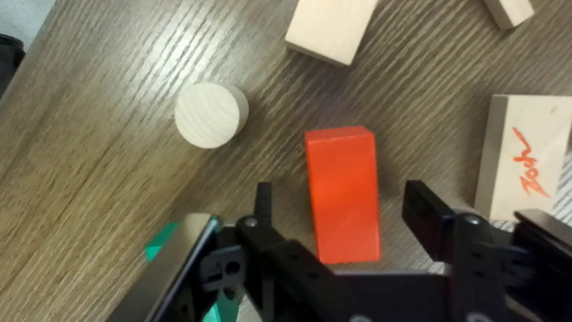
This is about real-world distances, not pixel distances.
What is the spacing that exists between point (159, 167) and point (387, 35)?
13.6cm

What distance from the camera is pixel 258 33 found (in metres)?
0.16

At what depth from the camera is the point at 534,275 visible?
11.3 centimetres

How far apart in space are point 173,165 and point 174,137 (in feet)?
0.05

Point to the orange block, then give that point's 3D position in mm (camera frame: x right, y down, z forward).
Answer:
[344,197], at (25, 15, 142)

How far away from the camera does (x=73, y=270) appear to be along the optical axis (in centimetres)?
19.8

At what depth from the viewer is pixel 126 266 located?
0.641ft

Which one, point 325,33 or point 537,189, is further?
point 537,189

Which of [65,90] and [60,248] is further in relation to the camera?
[60,248]

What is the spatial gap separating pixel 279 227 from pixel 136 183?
0.08 metres

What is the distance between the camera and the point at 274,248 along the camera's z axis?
0.10 m

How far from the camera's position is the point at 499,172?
154 millimetres

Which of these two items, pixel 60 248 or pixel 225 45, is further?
pixel 60 248

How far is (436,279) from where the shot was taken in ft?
0.31

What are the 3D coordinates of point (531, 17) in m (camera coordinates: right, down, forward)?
(0.115, -0.068, 0.155)

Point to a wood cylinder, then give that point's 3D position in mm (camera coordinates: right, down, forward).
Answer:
[208,116], at (-33, -20, 139)

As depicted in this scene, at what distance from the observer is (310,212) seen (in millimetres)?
182

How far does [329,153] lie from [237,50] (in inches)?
2.82

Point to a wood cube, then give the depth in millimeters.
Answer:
(330, 28), 131 millimeters

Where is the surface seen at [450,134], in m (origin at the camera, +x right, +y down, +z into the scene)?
(0.084, -0.014, 0.168)
